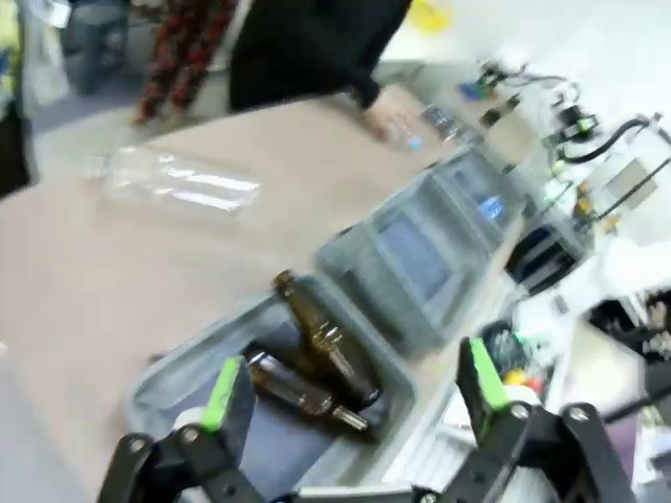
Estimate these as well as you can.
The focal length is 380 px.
Operator: What distance separates the surface at (34, 423) from the camera? Tell me briefly.
Robot: Seen from the camera, the surface at (34, 423) lies at a depth of 0.27 m.
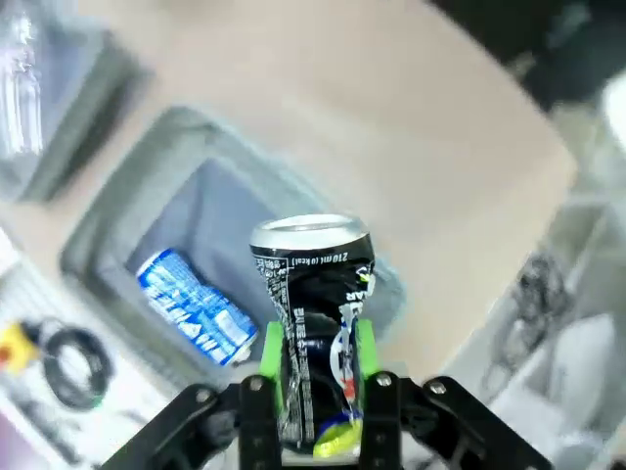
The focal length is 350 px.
Operator: What distance separates the surface at (523, 284) from the camera? Tell me briefly.
Robot: Seen from the camera, the surface at (523, 284) lies at a depth of 1.30 m.
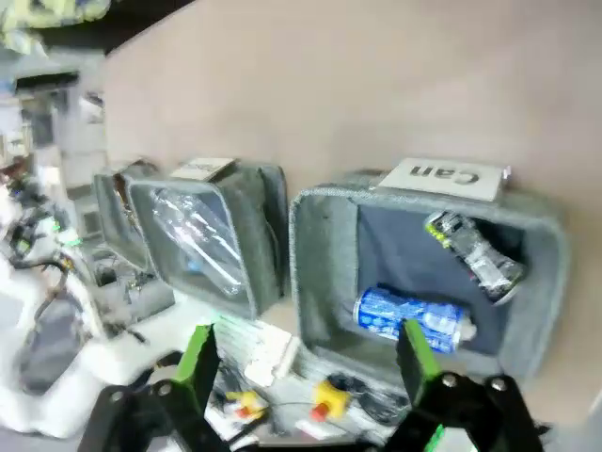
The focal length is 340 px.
Operator: What distance separates the surface at (564, 250) from the camera? Tell me briefly.
Robot: Seen from the camera, the surface at (564, 250) lies at a depth of 0.21 m.
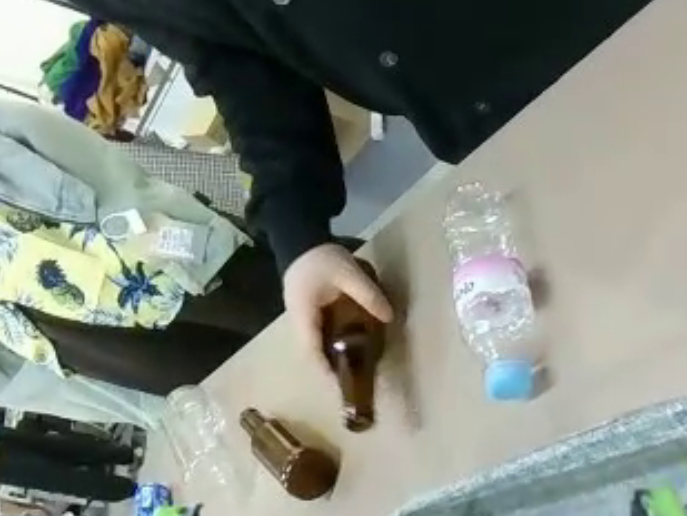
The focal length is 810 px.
Operator: What distance separates the surface at (652, 441) from the camera? Tell me briefly.
Robot: Seen from the camera, the surface at (652, 441) lies at a depth of 0.36 m.
